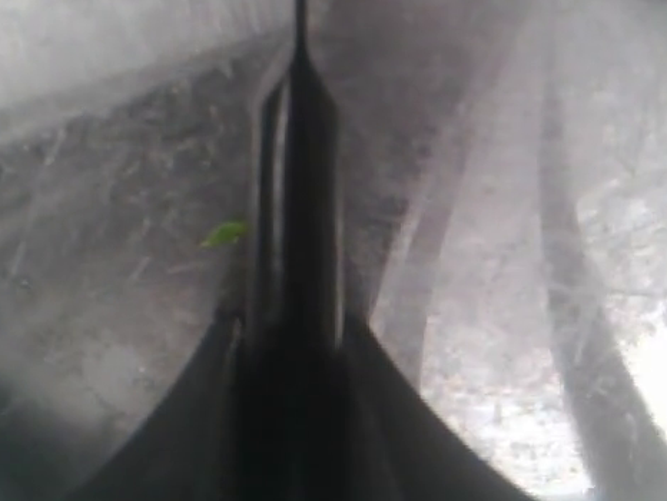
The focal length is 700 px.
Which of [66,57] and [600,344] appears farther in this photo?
[600,344]

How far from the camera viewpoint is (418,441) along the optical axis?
0.082 meters

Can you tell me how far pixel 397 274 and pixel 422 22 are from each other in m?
0.043

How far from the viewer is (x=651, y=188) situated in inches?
4.77

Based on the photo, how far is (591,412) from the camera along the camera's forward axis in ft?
0.455

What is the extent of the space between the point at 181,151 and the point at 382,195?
34mm

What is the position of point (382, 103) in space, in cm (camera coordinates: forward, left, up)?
(11.3, -0.8, 2.3)

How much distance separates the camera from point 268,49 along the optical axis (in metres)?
0.106

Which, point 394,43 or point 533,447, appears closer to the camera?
point 394,43

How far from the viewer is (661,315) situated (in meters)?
0.131

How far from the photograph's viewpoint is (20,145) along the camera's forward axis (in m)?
0.111

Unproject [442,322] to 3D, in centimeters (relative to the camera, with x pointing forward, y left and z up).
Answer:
(13.0, -2.0, -1.3)

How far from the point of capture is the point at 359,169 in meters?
0.117

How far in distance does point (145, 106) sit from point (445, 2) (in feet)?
0.160

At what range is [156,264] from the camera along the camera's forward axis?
12.0 centimetres

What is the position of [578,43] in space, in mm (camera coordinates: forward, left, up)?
(111, -37, 32)

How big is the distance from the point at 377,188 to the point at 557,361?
0.048 m

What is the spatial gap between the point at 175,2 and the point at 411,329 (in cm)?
6.9

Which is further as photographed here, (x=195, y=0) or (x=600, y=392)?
(x=600, y=392)

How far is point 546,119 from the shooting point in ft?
0.379

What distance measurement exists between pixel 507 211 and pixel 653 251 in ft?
0.087
